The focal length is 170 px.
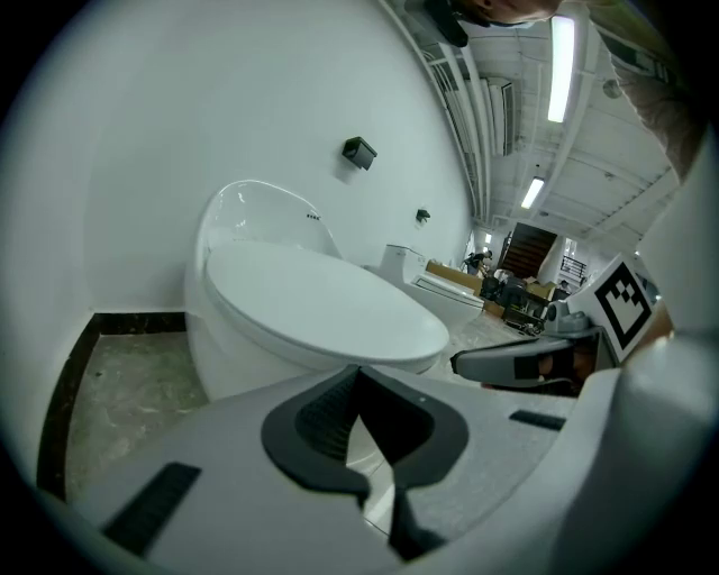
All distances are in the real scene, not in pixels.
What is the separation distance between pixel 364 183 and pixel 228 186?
0.896m

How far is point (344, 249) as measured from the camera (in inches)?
43.16

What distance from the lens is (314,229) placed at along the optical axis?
532 mm

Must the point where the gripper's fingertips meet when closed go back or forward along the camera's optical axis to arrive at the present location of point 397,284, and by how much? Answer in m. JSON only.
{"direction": "forward", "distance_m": 0.997}

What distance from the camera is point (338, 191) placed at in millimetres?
901

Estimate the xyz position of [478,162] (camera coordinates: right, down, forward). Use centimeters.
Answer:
(200.4, -204.8, 213.0)

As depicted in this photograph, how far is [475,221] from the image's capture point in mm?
4705

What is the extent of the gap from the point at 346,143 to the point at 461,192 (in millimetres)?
3061

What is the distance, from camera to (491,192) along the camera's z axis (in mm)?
3319

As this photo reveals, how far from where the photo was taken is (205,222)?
257mm

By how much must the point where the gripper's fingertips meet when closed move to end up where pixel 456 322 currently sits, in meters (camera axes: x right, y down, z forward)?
(0.583, 0.185, 0.817)

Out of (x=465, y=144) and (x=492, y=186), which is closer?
(x=465, y=144)

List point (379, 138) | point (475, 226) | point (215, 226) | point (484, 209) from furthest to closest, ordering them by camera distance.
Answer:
point (475, 226) > point (484, 209) > point (379, 138) > point (215, 226)

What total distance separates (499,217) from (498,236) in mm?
1484

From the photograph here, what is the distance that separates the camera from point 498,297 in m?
3.977

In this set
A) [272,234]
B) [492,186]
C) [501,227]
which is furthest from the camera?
[501,227]

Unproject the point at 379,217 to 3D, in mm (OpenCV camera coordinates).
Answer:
(156, -512, 1246)

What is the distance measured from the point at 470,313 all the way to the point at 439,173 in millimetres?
1900

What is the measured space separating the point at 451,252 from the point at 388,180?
9.536 feet

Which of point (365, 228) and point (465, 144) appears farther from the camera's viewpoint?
point (465, 144)

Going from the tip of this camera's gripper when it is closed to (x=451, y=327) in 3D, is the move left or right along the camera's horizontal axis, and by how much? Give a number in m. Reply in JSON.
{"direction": "right", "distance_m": 0.568}

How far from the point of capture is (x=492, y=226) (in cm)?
458.7

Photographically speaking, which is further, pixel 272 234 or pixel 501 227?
pixel 501 227

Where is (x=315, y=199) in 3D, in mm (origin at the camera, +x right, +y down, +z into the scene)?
(-228, -440, 814)

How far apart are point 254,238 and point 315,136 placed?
673mm

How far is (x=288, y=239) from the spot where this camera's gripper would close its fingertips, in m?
0.464

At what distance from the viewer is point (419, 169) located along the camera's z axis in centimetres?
144.6
